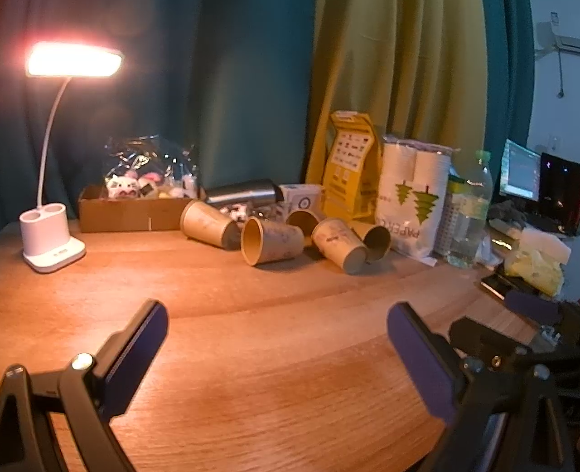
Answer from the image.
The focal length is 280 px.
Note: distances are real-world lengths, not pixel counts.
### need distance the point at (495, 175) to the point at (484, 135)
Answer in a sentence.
I get 14.1 inches.

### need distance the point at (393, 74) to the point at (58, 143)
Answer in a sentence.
I get 32.8 inches.

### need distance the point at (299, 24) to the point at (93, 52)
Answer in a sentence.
I get 18.2 inches.

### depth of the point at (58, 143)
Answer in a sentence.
The depth is 15.6 inches.

